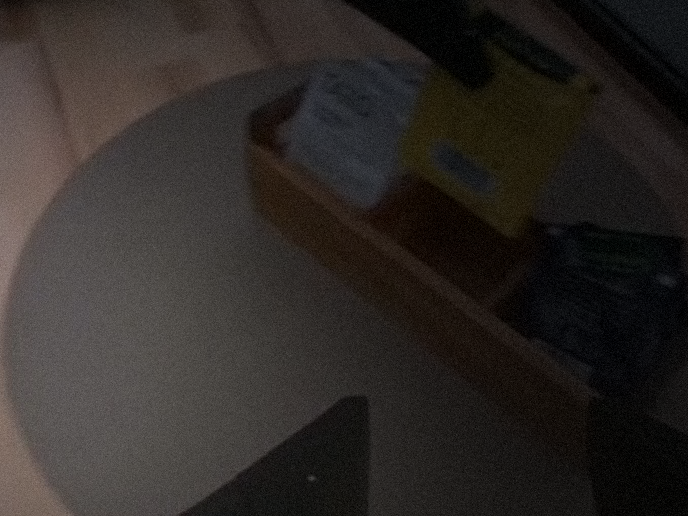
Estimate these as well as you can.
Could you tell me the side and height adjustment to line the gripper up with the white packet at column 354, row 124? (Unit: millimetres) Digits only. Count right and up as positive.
[-48, 28]
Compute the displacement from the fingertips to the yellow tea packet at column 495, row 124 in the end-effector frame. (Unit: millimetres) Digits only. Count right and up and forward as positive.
[17, 34, 177]
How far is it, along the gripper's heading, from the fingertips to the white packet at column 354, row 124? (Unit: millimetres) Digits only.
249
